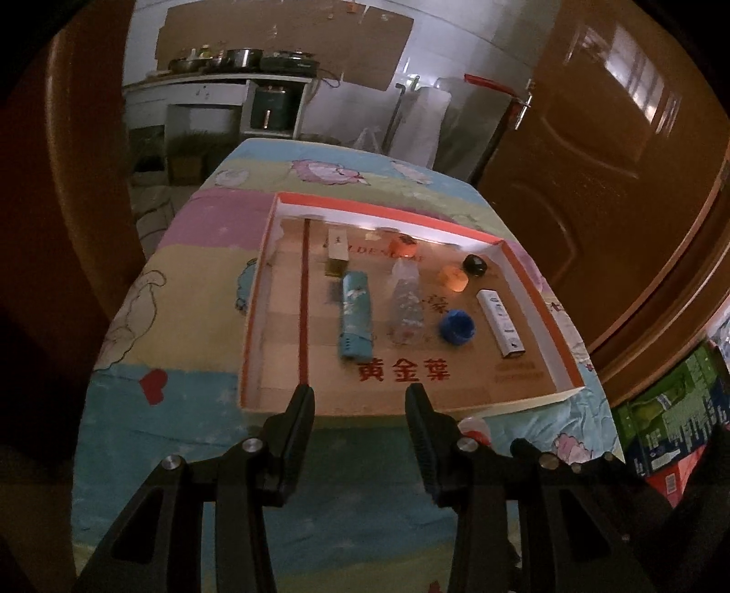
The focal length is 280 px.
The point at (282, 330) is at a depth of 0.20 m.
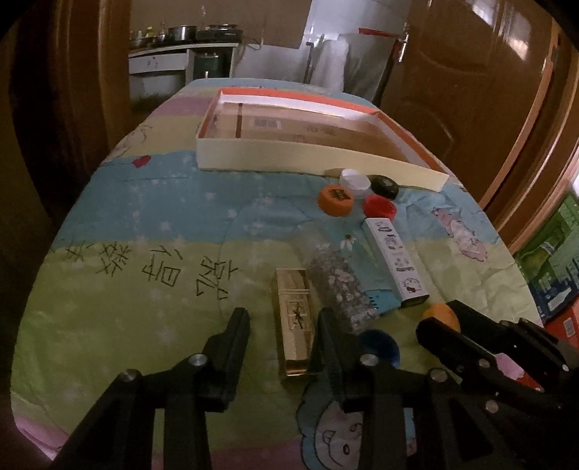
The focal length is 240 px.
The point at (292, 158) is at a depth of 0.22 m.
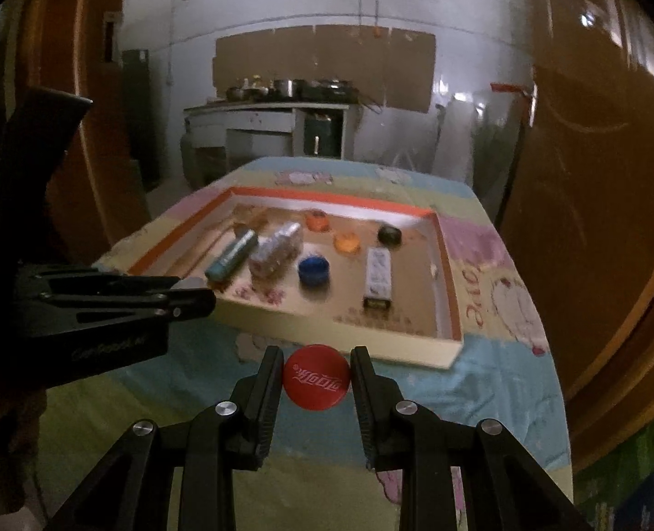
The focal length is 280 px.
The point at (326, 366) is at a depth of 0.11 m.
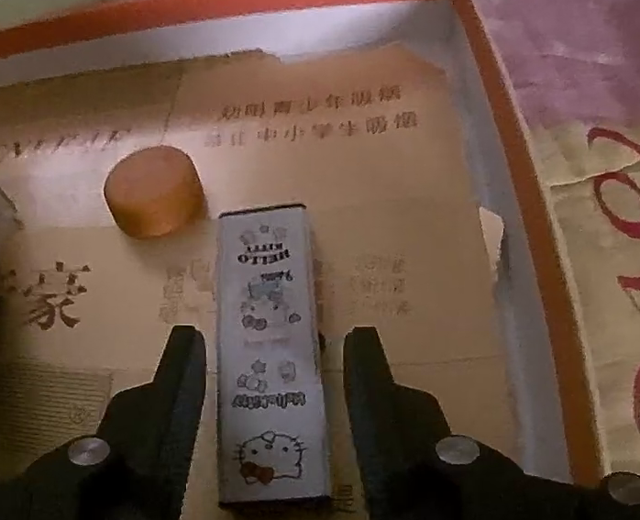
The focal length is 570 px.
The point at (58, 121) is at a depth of 0.21 m.
